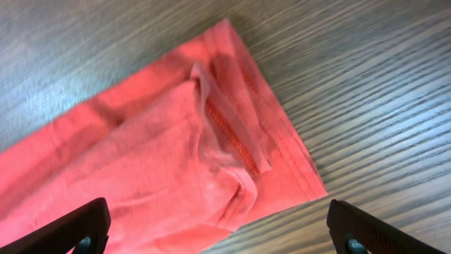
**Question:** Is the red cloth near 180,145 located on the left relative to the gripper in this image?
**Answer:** yes

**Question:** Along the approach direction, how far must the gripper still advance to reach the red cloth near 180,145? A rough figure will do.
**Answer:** approx. 0.07 meters

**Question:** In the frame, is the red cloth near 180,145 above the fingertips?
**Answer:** yes

